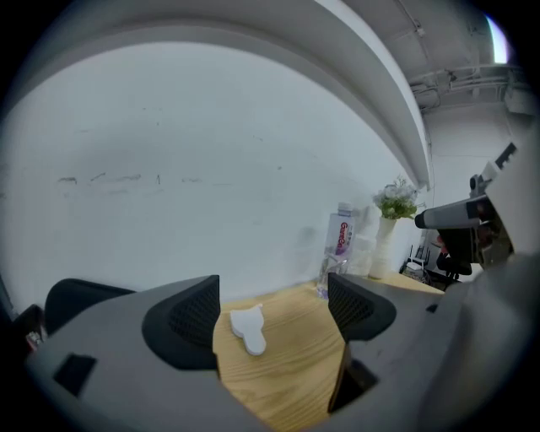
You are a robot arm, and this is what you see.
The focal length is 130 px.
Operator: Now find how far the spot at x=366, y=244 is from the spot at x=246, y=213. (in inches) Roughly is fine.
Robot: The Euclidean distance from the spot at x=246, y=213 to the spot at x=366, y=244 measures 12in.
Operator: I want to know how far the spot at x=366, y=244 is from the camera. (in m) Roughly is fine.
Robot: The depth of the spot at x=366, y=244 is 0.27m.
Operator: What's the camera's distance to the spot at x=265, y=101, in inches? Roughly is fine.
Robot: The spot at x=265, y=101 lies at roughly 9in from the camera.
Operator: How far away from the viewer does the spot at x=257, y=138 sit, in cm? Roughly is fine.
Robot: The spot at x=257, y=138 appears at a camera distance of 23cm.
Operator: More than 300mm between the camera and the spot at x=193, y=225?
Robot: nope
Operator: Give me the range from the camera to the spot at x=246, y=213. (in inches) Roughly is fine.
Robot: From the viewpoint of this photo, the spot at x=246, y=213 is 9in away.
